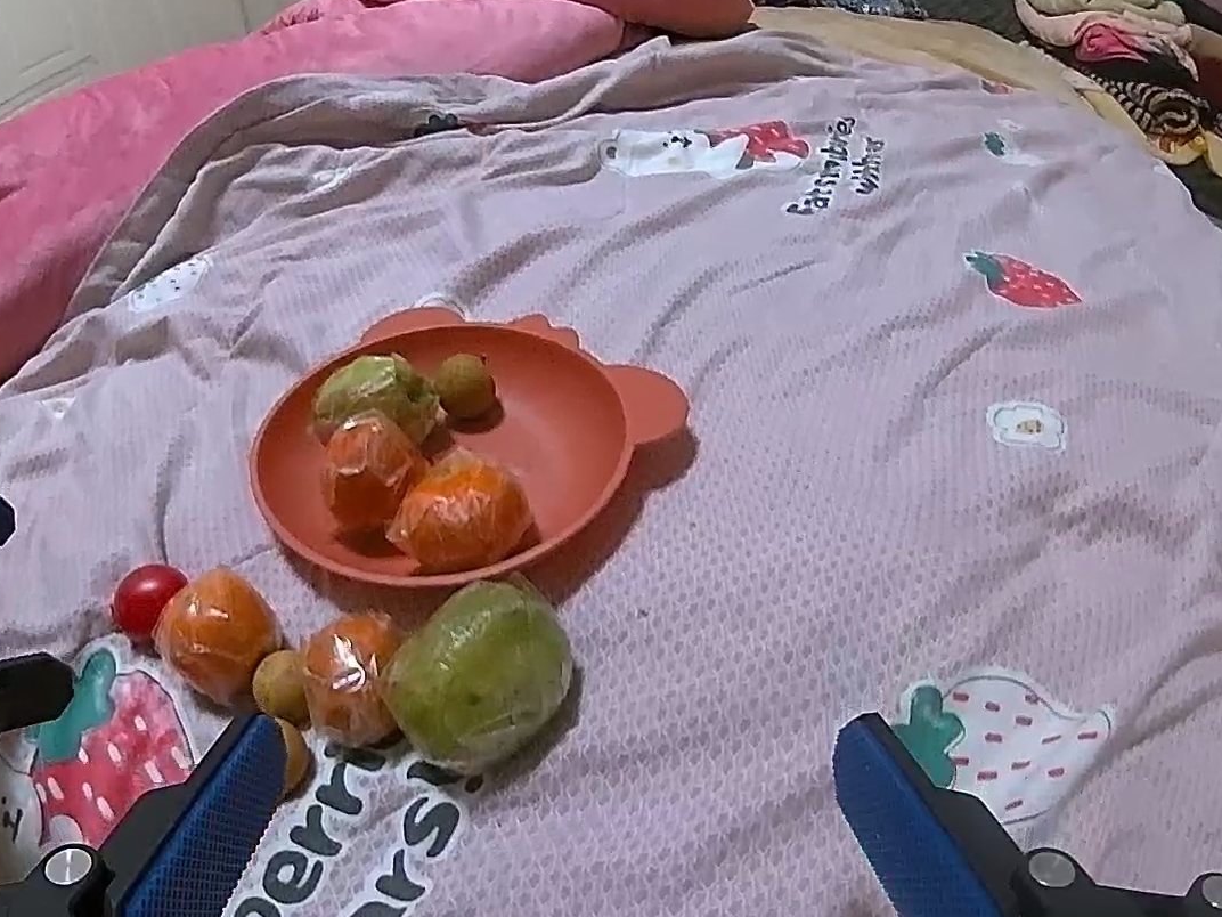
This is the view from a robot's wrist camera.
depth of the green fruit at column 481, row 680
Measure in m. Roughly is fine. Just the number.
Answer:
0.17
What's the minimum gripper opening that fits around the green fruit at column 481, row 680 in m? Roughly is fine. Just the number.
Answer:
0.05
